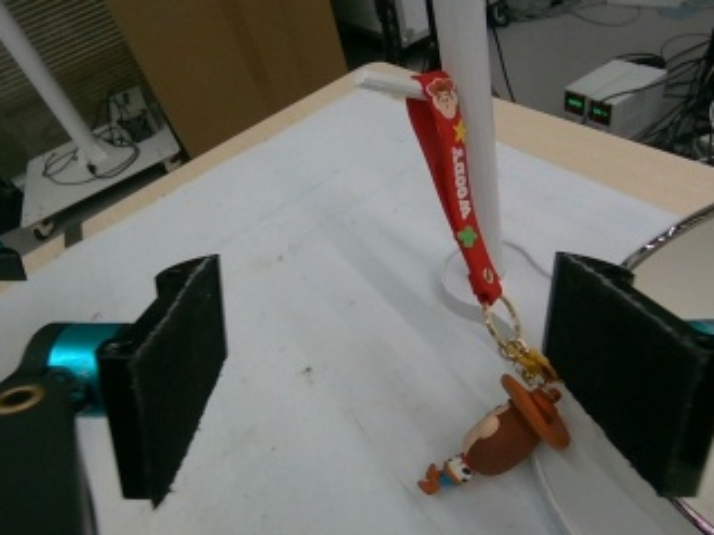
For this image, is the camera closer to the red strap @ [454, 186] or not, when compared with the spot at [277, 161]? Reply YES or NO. YES
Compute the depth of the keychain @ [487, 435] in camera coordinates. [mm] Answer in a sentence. The camera is 212 millimeters from the keychain @ [487, 435].
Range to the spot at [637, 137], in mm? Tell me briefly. 1311 millimeters from the camera.
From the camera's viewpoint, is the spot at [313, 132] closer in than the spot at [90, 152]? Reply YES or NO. YES
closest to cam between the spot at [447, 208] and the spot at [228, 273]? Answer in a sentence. It's the spot at [447, 208].
